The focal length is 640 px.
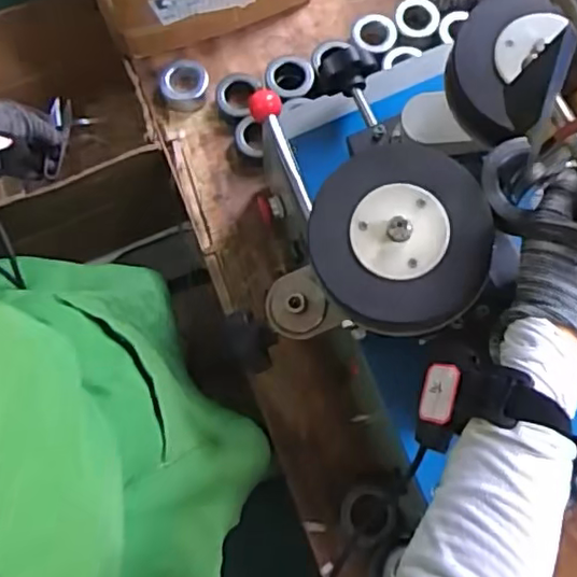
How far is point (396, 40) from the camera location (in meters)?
0.928

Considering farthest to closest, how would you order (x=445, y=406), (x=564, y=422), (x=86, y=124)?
1. (x=86, y=124)
2. (x=445, y=406)
3. (x=564, y=422)

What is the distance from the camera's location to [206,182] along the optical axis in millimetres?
919

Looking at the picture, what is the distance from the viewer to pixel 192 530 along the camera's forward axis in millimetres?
582

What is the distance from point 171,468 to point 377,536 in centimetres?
34.0

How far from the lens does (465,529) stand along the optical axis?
35.4cm

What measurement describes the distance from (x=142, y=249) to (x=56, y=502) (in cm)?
95.9

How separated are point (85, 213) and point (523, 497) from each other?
0.885 m

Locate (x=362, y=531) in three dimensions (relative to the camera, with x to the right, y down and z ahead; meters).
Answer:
(0.089, 0.286, 0.799)

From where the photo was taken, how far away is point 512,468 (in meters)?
0.358

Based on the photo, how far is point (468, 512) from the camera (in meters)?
0.359

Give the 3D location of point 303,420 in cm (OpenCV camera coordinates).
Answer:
(2.0, 16.6, 84.8)

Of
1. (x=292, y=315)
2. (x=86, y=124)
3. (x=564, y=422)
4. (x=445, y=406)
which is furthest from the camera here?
(x=86, y=124)

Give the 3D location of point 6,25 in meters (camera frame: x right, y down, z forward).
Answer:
(-0.440, -0.414, 0.997)

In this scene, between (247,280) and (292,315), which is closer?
(292,315)

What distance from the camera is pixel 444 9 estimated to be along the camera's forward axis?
3.140 feet

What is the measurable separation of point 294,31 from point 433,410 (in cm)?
72.3

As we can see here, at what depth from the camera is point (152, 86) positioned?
93.8 centimetres

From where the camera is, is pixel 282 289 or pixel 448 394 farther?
pixel 282 289

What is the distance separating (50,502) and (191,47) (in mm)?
783

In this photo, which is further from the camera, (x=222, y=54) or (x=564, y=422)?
(x=222, y=54)

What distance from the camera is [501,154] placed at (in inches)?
18.17

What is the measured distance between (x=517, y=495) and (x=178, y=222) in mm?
964
